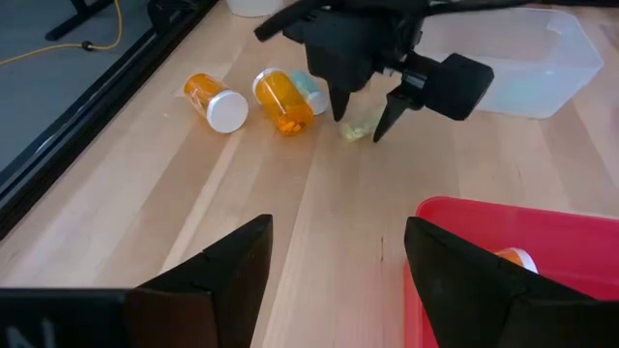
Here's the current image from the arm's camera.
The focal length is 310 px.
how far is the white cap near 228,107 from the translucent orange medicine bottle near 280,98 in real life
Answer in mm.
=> 55
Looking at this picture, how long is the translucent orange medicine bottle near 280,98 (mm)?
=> 79
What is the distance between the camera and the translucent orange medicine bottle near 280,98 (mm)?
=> 330
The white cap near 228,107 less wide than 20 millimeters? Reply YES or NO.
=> NO.
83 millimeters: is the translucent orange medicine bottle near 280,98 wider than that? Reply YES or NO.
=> NO.
